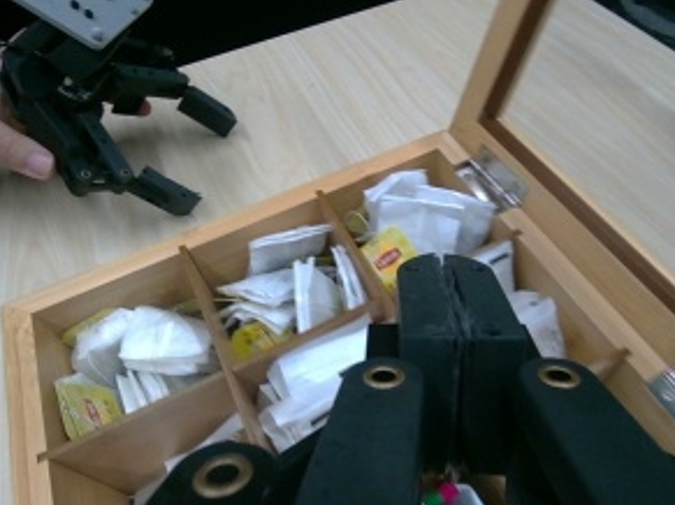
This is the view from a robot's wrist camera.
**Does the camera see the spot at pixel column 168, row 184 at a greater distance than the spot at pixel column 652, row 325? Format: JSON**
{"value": true}

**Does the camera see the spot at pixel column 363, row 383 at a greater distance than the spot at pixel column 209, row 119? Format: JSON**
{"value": false}

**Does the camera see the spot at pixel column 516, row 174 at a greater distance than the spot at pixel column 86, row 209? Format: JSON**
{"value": false}

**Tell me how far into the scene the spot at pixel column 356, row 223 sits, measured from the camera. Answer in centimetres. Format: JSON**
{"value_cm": 25.5}

